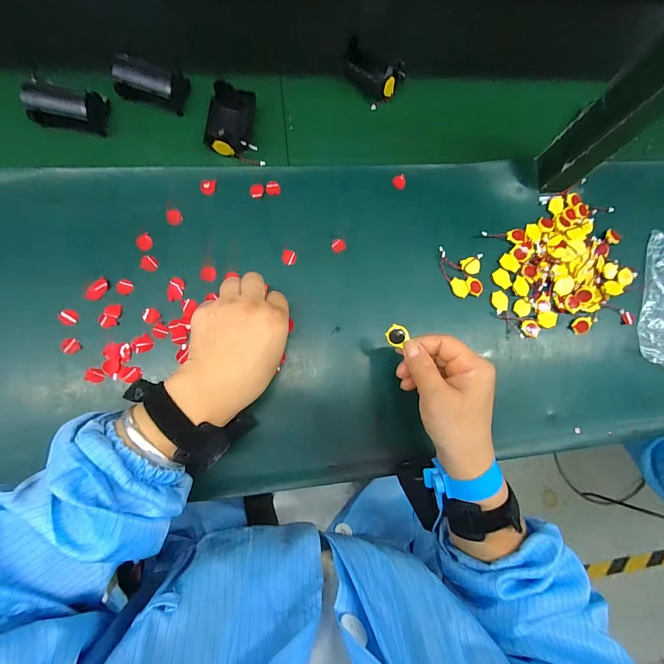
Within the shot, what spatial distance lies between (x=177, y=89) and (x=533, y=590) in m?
0.602

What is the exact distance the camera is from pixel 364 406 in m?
0.374

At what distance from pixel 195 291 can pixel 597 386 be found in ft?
1.588

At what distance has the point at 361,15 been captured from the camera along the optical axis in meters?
0.642

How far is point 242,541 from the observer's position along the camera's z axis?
0.272 m

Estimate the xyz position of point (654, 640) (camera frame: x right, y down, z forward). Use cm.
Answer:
(108.9, 104.0, 115.9)

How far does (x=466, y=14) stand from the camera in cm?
61.2

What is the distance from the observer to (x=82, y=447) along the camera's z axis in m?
0.234

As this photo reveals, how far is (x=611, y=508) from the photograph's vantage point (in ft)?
3.701

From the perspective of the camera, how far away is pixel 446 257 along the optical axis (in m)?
0.408

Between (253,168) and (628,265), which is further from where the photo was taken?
(628,265)

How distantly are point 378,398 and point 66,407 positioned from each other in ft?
1.039

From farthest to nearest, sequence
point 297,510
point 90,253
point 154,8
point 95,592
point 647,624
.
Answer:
point 647,624, point 154,8, point 297,510, point 90,253, point 95,592

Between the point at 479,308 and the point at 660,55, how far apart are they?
0.262m

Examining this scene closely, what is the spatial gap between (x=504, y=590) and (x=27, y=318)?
49.7 cm

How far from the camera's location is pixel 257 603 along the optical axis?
0.209 m

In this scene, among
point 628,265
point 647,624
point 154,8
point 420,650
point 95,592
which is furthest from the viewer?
point 647,624

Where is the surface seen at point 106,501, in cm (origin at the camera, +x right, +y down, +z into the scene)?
(-14.9, 11.2, 22.7)

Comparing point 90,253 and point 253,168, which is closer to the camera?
point 90,253

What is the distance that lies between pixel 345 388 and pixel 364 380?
0.022 metres

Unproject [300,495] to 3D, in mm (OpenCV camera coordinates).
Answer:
(-39, 203, 426)

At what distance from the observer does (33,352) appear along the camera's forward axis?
0.344 metres

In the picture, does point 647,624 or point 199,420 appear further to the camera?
point 647,624
